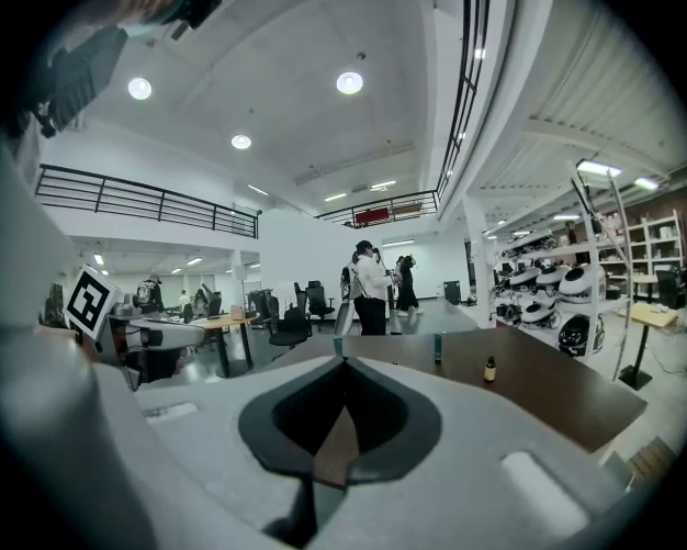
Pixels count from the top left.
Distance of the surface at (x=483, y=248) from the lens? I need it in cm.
212.9 cm from the camera.
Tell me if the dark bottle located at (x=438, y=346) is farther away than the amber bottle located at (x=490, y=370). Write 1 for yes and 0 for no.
1
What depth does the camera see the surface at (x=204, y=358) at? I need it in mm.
Somewhere near 2243 mm.
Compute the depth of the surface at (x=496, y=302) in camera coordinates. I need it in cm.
The camera is 203.8 cm from the surface at (x=496, y=302).
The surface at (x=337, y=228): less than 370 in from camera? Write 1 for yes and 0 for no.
1
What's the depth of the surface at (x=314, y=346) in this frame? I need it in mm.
The surface at (x=314, y=346) sits about 857 mm away.
